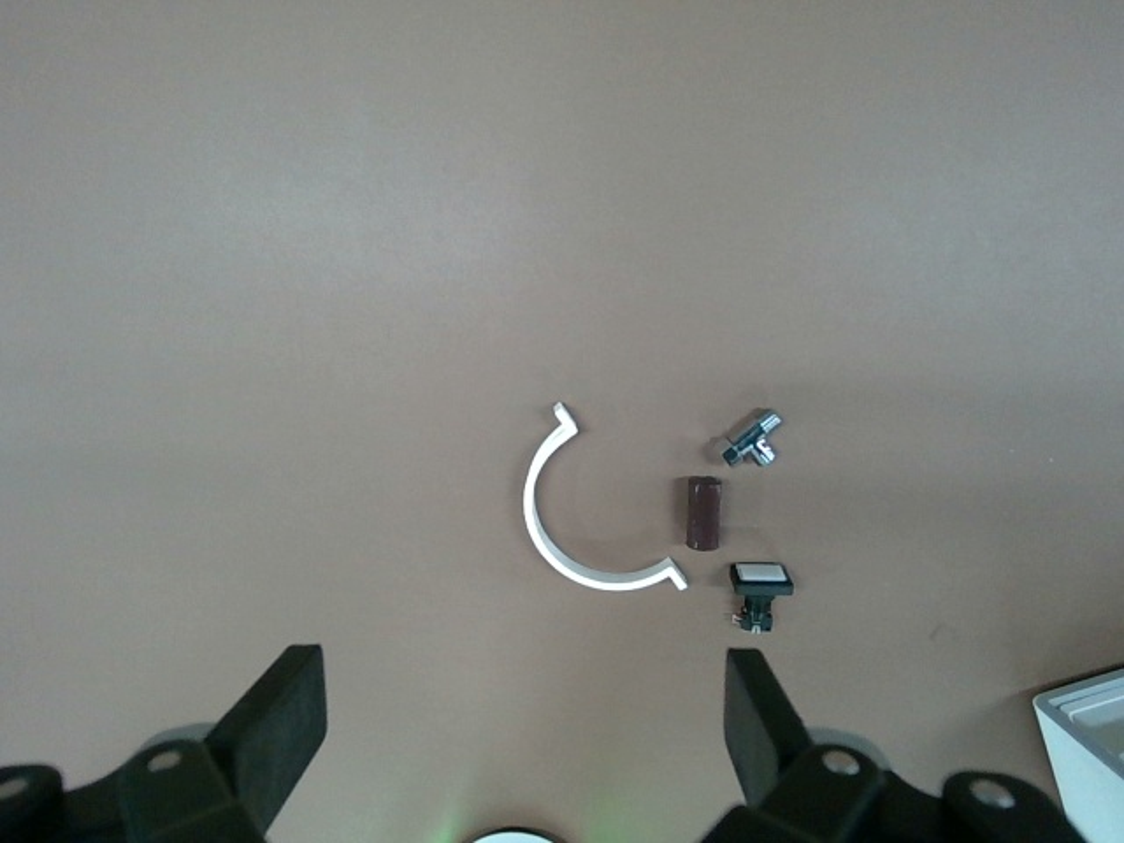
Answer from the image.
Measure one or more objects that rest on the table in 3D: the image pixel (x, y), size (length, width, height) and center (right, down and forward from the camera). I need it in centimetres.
dark brown cylinder: [705, 492], [6.4, 2.7, 2.5], [12.4, 8.0, 60.4] cm
white curved plastic piece: [664, 569], [19.6, 9.4, 1.6], [2.0, 8.9, 61.5] cm

